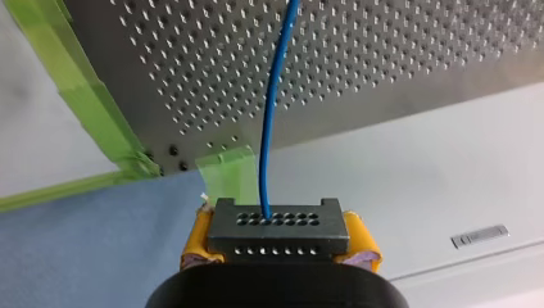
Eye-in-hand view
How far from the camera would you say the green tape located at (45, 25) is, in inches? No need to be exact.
13 inches
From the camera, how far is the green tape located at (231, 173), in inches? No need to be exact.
19 inches
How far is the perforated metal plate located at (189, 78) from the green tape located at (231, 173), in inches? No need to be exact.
6 inches
